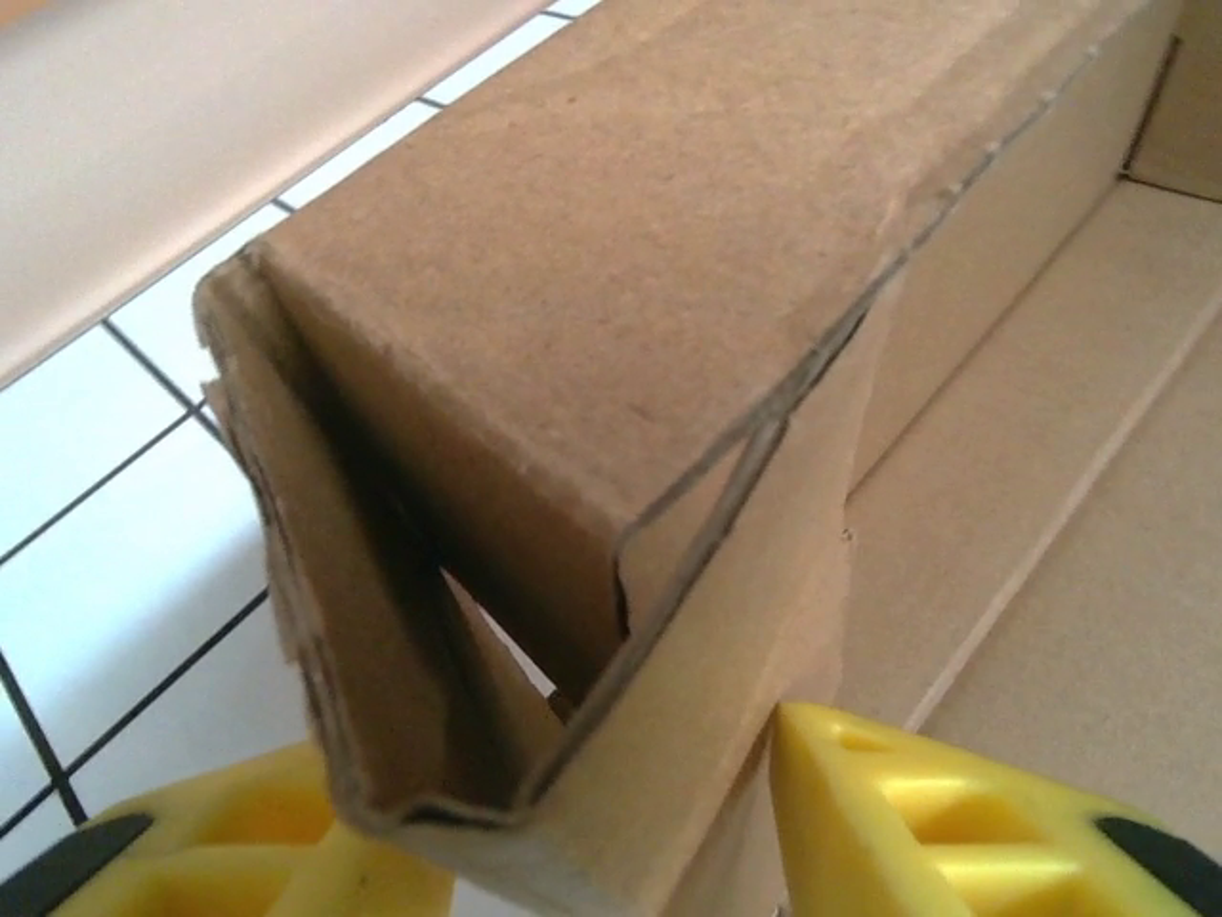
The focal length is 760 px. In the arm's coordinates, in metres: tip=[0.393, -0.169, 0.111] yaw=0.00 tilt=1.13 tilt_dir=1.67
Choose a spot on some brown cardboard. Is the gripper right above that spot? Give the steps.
Brown cardboard: pixel (961, 511)
Where the gripper would land: (703, 877)
Gap right in the picture ≈ 0.078 m
Gap up in the picture ≈ 0.089 m
Picture right, in the arm's axes = (cos(yaw), sin(yaw)) = (cos(0.00), sin(0.00)) = (1.000, 0.000)
Picture up, in the arm's axes = (-sin(yaw), cos(yaw)) = (0.000, 1.000)
Move = gap right · picture right + gap up · picture up = 0.078 · (1.000, 0.000) + 0.089 · (0.000, 1.000) = (0.078, 0.089) m
Target = tip + move = (0.393, -0.169) + (0.078, 0.089) = (0.471, -0.080) m
Distance to move = √(0.078² + 0.089²) = 0.118 m
Lined up (within 0.02 m)? 0.118 ≥ 0.02, so no
